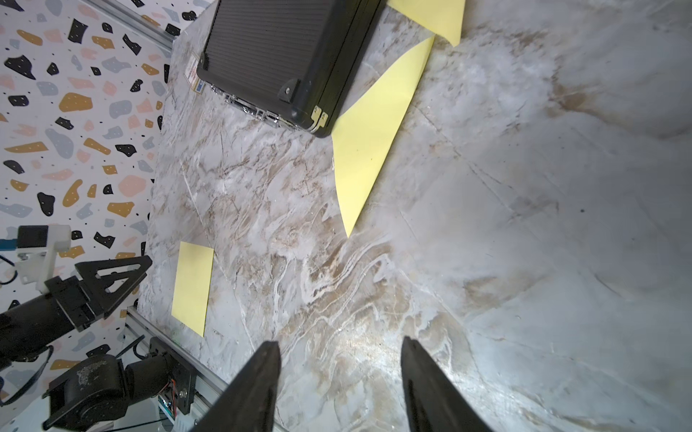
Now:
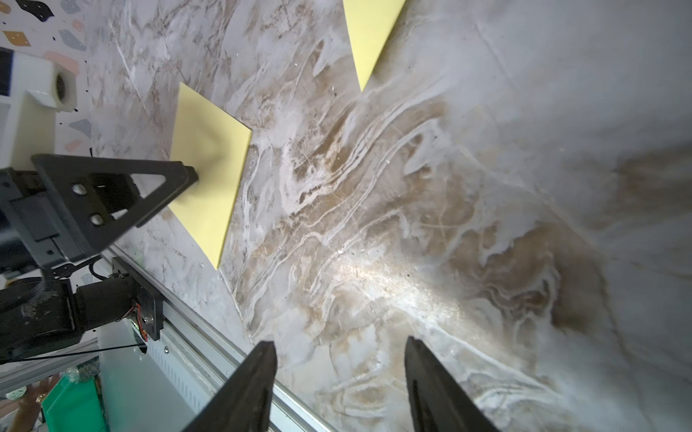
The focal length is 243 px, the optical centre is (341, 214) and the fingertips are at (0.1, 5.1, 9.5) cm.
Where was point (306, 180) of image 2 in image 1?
[318, 282]
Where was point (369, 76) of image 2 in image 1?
[353, 226]
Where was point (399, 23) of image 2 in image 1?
[366, 203]
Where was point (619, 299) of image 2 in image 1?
[477, 353]
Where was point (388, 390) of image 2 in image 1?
[373, 429]
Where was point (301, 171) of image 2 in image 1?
[314, 275]
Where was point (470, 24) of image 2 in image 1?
[397, 211]
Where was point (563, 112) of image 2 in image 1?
[440, 257]
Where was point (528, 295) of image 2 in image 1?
[440, 353]
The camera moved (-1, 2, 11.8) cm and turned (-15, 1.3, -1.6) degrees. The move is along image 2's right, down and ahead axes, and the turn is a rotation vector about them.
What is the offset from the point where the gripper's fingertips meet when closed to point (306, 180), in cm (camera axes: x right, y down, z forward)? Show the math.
Match in image 1: (318, 282)
Lens distortion: small, but non-square pixels can throw off triangulation
Depth ≈ 18.1 cm
Right of the camera = (x - centre x) · depth / focal length = (306 - 341) · 18.1 / 243 = -2.6 cm
Down from the camera = (y - centre y) · depth / focal length = (180 - 214) · 18.1 / 243 = -2.5 cm
From the fingertips = (right, down, depth) - fingertips = (-2.6, -2.5, 18.1) - (0.1, 5.1, 9.5) = (-2.7, -7.6, 8.6) cm
Would the fingertips close on that exact spot? no
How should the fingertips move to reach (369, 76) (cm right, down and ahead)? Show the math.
Match in image 1: (353, 226)
Lens distortion: small, but non-square pixels can throw off triangulation
Depth ≈ 13.3 cm
Right of the camera ≈ 1.5 cm
Down from the camera ≈ -7.1 cm
From the fingertips = (right, down, depth) - fingertips = (1.5, -7.1, 13.3) - (0.1, 5.1, 9.5) = (1.4, -12.2, 3.8) cm
Would the fingertips close on that exact spot? no
